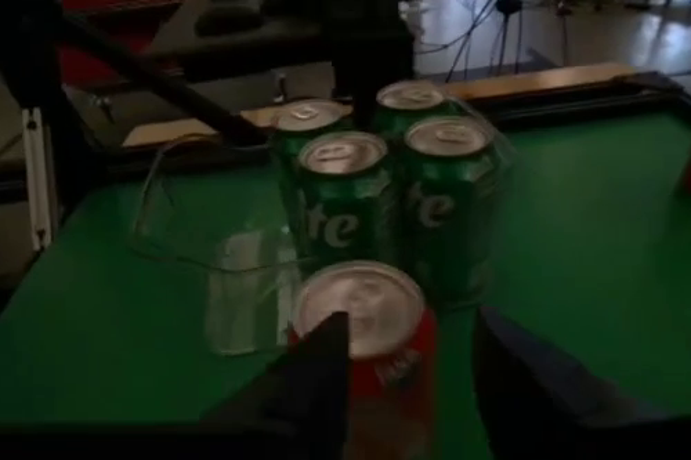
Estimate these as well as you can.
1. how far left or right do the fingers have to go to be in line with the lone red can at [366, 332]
0.7 cm to the left
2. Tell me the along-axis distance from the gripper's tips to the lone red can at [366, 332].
5.9 cm
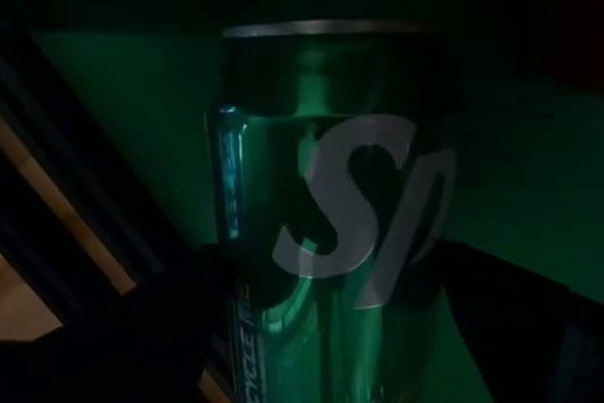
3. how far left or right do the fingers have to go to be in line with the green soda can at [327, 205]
0.3 cm to the left
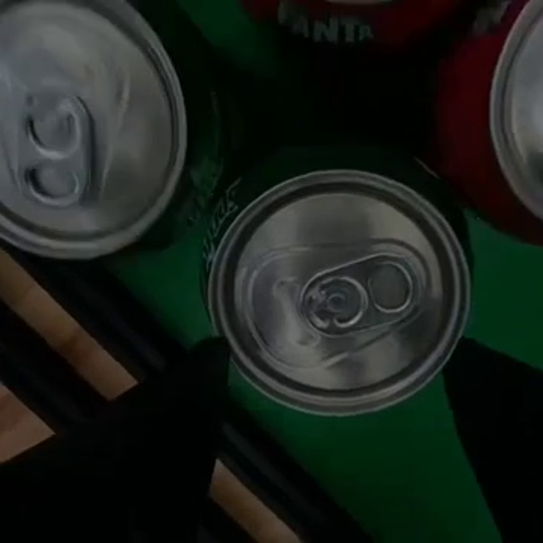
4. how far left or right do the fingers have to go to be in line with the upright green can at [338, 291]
0.1 cm to the right
